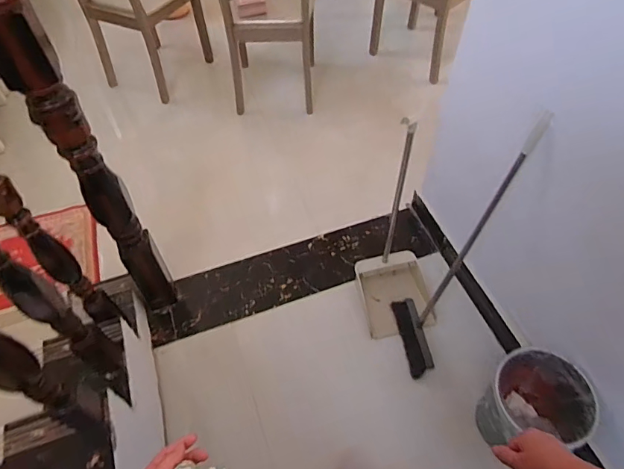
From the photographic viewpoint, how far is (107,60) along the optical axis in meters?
2.048

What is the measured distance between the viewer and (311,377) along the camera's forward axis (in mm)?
1342

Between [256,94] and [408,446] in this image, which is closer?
[408,446]

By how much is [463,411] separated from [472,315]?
32.3 centimetres

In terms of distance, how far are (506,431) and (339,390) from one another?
0.455 metres

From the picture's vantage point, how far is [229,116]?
6.915ft

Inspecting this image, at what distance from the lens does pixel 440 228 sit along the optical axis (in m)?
1.560

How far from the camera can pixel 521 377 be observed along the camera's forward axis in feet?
3.763

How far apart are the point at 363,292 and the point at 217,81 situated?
1.376 meters

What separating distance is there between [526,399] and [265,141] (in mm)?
1447

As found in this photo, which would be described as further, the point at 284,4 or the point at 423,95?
the point at 423,95

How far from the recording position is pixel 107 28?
2.011 meters

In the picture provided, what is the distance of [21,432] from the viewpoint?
855 mm

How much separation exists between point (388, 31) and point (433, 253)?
1243 mm

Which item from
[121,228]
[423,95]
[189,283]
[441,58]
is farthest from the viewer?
[423,95]

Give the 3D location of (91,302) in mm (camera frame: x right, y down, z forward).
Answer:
(-562, 174, 1139)

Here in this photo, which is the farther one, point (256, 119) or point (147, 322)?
point (256, 119)

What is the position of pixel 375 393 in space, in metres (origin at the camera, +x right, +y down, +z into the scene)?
(0.184, 0.459, 1.295)

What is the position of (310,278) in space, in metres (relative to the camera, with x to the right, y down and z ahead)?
(-0.005, 0.150, 1.541)

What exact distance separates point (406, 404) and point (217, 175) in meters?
1.308

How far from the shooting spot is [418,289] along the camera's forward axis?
1473 millimetres

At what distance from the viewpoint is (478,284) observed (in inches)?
55.69

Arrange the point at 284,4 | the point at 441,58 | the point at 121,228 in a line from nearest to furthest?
the point at 121,228
the point at 284,4
the point at 441,58
